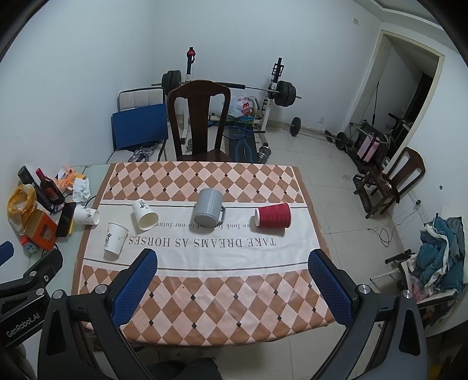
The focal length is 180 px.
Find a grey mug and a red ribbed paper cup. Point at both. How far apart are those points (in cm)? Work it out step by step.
Grey mug: pixel (208, 211), depth ~ 51.6 cm
Red ribbed paper cup: pixel (273, 215), depth ~ 54.7 cm
Difference in the image plane ~ 19.8 cm
Depth difference = 54.7 - 51.6 = 3.1 cm
Distance = sqrt(difference in the image plane**2 + depth difference**2) = sqrt(19.8**2 + 3.1**2) = 20.0 cm
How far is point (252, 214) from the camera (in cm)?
61.9
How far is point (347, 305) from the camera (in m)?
0.062
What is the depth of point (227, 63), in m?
1.709
